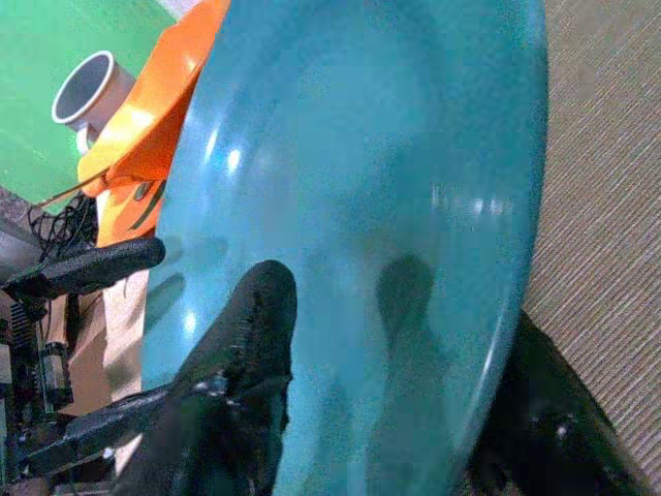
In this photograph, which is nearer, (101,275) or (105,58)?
(101,275)

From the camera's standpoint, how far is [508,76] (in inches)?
2.46

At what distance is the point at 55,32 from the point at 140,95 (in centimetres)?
21.2

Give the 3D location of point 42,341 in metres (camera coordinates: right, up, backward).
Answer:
(-0.143, -0.048, -0.207)

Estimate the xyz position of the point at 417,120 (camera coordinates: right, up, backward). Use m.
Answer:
(0.023, 0.033, -0.112)

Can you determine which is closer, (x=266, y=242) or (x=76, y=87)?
(x=266, y=242)

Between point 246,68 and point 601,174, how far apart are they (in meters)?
0.152

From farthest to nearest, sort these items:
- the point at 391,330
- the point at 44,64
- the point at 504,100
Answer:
the point at 44,64 > the point at 391,330 > the point at 504,100

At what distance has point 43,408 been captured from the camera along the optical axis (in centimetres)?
19.8

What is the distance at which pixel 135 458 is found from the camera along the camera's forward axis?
0.054m

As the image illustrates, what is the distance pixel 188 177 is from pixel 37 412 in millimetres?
135

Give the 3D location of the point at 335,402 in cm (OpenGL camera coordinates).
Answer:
(0.1, -4.4, -11.6)

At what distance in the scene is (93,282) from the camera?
214mm

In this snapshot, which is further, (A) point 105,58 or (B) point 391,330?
(A) point 105,58

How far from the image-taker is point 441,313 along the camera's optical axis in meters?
0.070

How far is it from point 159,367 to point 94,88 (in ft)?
1.095

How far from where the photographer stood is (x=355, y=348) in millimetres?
119

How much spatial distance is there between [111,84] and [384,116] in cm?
36.2

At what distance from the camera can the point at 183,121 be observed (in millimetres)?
239

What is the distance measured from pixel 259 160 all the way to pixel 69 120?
0.289 meters

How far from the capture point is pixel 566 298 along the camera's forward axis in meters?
0.124

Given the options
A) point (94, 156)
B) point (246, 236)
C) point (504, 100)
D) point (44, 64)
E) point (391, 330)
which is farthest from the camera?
point (44, 64)

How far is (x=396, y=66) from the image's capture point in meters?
0.121
